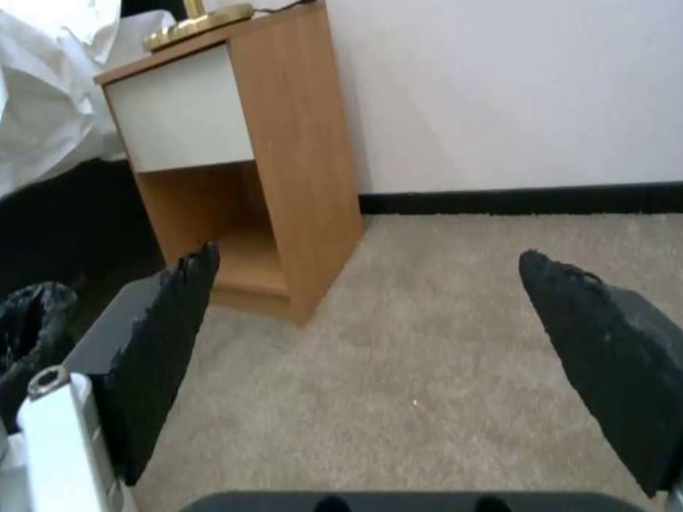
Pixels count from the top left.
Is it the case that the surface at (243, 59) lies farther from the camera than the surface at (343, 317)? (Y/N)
N.
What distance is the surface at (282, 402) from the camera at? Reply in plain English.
Approximately 61.8 centimeters.
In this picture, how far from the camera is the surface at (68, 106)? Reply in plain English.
That's 70.0 centimeters.
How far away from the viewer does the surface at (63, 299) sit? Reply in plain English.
It's about 46.3 centimeters away.
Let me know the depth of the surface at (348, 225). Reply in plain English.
I'd estimate 89.6 centimeters.
